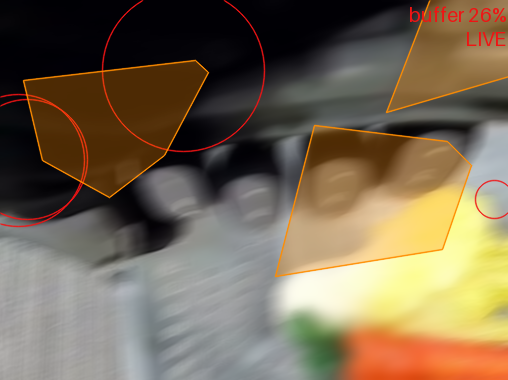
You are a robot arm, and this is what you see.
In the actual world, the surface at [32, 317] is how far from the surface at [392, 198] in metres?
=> 0.878 metres
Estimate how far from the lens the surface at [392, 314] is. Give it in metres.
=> 0.296 metres
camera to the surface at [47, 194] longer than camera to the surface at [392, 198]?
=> no
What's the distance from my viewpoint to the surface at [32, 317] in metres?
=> 0.780 metres
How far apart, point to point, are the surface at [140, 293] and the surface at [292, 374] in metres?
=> 0.133 metres
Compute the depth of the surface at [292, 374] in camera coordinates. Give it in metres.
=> 0.280 metres
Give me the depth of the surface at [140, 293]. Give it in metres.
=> 0.223 metres
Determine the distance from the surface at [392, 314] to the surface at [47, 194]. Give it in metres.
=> 0.282 metres
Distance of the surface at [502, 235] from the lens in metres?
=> 0.301 metres
